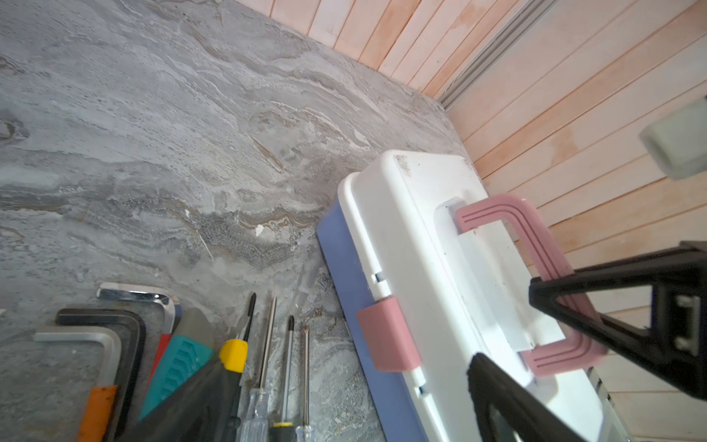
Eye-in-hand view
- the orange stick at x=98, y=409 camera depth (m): 0.139
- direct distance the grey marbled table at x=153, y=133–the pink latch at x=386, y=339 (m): 0.270
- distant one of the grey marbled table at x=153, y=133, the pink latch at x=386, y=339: grey marbled table
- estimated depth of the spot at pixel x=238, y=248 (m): 0.231
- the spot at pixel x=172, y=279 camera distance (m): 0.193
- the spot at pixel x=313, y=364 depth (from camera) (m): 0.224
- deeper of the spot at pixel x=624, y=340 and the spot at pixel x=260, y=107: spot at pixel x=260, y=107
